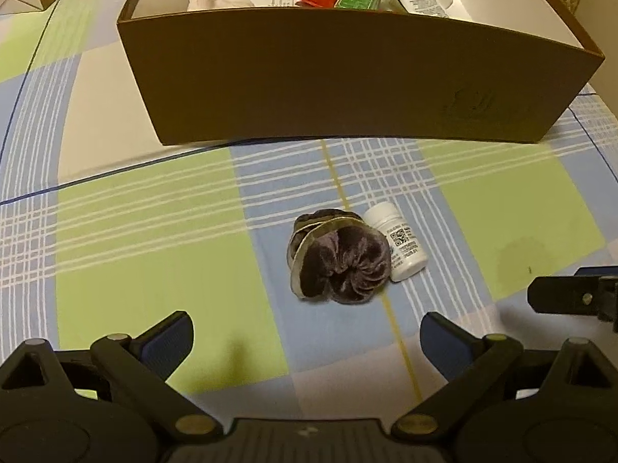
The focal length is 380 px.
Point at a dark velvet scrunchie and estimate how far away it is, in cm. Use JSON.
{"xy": [341, 261], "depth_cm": 20.4}
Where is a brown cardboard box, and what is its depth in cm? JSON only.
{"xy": [359, 75], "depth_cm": 22.9}
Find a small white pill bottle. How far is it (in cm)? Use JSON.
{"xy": [397, 240], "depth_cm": 22.8}
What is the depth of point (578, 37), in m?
0.226
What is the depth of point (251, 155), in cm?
28.3
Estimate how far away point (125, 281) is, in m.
0.231
